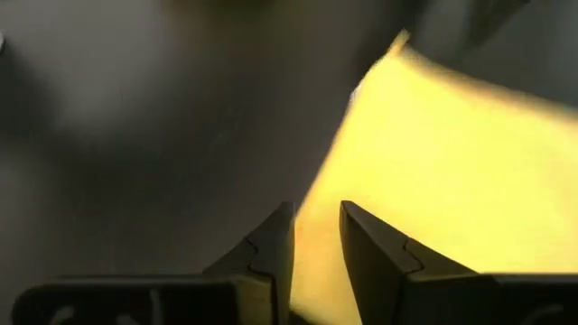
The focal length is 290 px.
depth to the spot at pixel column 489, row 143 ... 136 mm
the spot at pixel column 545, row 239/the spot at pixel column 209, row 153 farther from lens ... The spot at pixel column 209, row 153
the spot at pixel column 151, row 34 distance from viewpoint ... 230 mm
the spot at pixel column 128, row 195 or the spot at pixel column 419, row 229 nearer camera ... The spot at pixel column 419, row 229
